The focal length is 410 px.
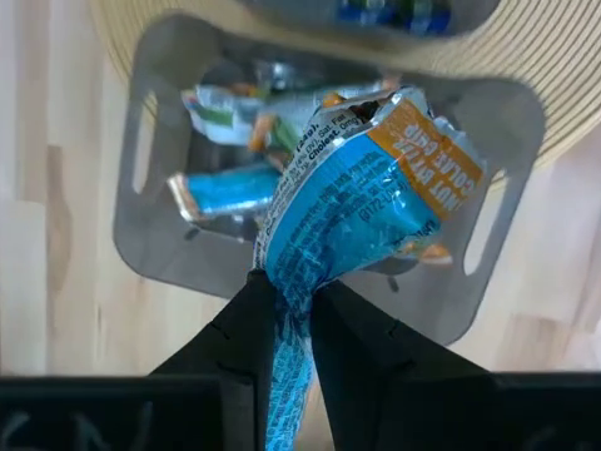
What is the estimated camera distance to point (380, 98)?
8.9cm

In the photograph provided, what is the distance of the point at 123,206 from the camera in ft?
0.736

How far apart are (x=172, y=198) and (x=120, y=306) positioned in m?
0.113

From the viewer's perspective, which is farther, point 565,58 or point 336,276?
point 565,58

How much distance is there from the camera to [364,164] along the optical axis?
0.082 m

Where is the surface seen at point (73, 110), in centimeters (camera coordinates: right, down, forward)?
(-16.7, -8.5, 28.4)

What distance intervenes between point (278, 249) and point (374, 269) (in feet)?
0.688

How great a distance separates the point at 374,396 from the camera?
66mm

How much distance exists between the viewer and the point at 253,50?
26.5cm

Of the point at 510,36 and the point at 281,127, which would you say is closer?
the point at 281,127

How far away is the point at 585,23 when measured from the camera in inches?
10.14

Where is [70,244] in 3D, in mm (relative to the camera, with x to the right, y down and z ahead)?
(-182, 15, 307)

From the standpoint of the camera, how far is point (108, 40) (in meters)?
0.272

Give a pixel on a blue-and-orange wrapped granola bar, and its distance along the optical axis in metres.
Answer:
[363, 194], 0.083 metres

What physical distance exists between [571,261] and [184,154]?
27.3 cm

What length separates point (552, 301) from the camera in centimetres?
29.6

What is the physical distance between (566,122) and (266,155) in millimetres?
189

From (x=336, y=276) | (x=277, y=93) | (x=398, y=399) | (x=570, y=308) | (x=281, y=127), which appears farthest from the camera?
(x=570, y=308)
